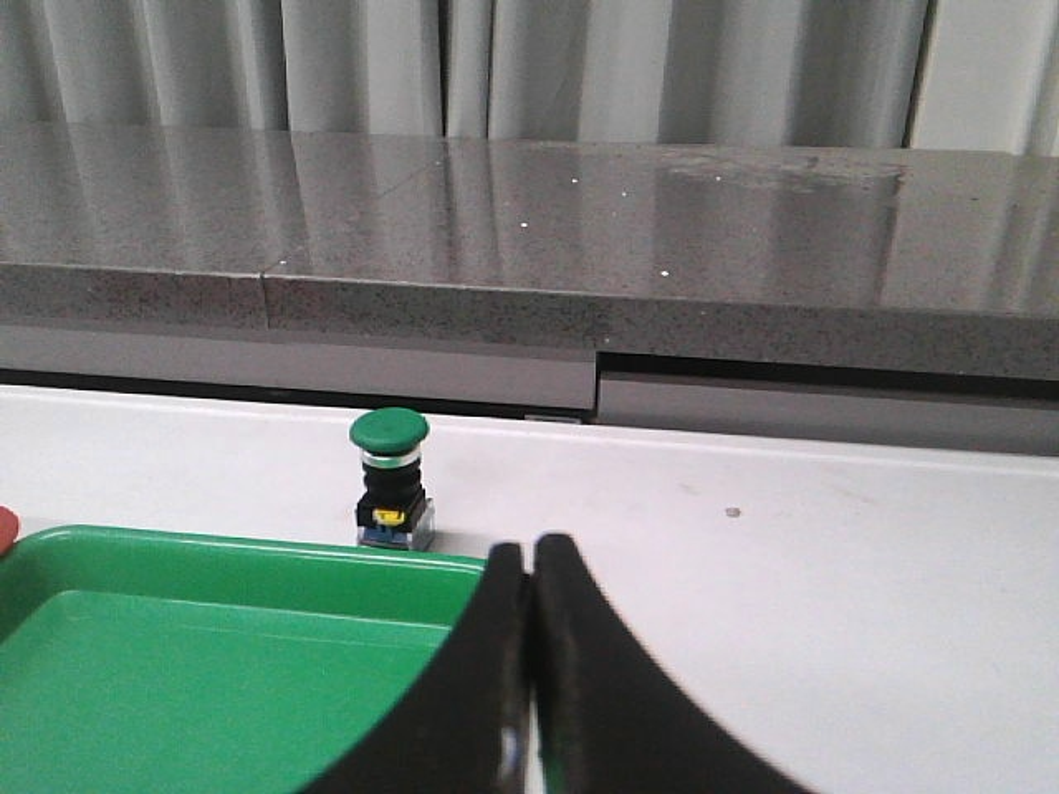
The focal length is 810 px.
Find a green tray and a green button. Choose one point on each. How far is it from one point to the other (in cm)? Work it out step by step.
Green tray: pixel (174, 662), depth: about 35.6 cm
Green button: pixel (388, 430), depth: about 39.0 cm
Gap across the image: about 13.0 cm
Depth gap = 39.0 - 35.6 = 3.4 cm
Distance = sqrt(gap across the image^2 + depth gap^2) = sqrt(13.0^2 + 3.4^2) = 13.4 cm
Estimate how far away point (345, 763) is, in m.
0.065
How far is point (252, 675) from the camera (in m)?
0.349
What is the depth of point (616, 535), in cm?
44.6
